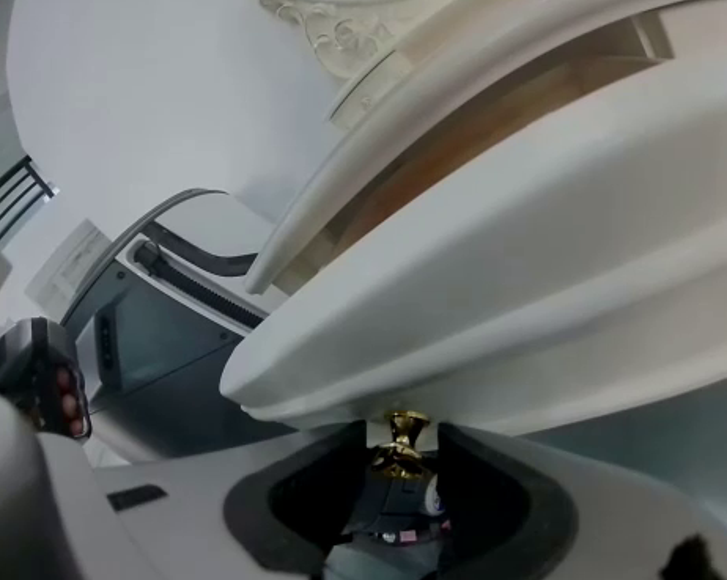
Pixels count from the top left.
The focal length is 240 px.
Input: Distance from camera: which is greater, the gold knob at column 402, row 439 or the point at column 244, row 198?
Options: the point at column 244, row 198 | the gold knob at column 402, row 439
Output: the point at column 244, row 198
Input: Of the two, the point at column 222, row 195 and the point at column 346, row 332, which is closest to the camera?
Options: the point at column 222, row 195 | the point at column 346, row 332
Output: the point at column 346, row 332
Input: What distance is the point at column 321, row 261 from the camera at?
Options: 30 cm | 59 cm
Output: 30 cm
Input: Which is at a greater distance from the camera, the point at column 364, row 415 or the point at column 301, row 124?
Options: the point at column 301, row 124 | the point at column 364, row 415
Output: the point at column 301, row 124
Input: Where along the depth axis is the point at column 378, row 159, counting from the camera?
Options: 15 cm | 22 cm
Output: 15 cm
